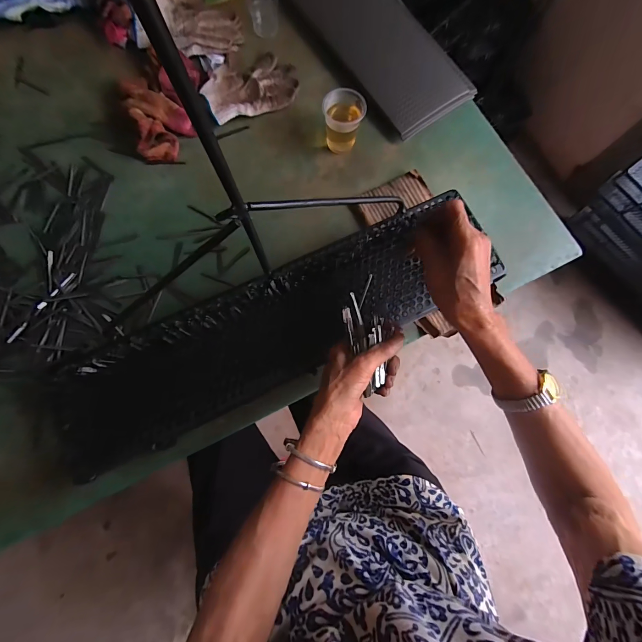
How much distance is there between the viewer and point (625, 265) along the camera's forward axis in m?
1.057

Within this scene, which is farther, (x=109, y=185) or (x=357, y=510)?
(x=109, y=185)

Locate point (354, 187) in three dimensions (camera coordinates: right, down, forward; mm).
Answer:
(57, -227, 545)

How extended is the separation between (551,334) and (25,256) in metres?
1.437

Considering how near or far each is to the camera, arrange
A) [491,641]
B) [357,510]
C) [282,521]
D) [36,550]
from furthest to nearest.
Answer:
1. [36,550]
2. [357,510]
3. [282,521]
4. [491,641]

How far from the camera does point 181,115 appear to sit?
536 millimetres

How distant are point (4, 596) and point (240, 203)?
135.5 cm

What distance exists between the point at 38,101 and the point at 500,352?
2.676 feet

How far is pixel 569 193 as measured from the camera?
1286mm

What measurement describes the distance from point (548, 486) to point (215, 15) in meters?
0.899

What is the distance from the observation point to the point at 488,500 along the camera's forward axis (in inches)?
40.05

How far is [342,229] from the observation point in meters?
0.528

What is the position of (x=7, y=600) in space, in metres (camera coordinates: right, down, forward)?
(-0.882, 0.787, 0.912)

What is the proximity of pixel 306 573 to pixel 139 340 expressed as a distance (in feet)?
1.097

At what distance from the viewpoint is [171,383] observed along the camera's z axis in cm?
42.8

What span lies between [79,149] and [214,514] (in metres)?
0.638

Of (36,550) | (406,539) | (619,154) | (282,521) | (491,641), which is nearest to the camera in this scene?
(491,641)

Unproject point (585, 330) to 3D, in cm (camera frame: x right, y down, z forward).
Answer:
(95.7, 3.6, 116.0)

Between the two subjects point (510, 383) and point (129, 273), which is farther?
point (129, 273)

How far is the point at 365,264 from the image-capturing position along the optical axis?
1.461 ft

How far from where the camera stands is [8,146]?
1.772 ft

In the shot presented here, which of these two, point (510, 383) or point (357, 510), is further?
point (357, 510)

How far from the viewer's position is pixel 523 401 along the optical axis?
33.5 cm
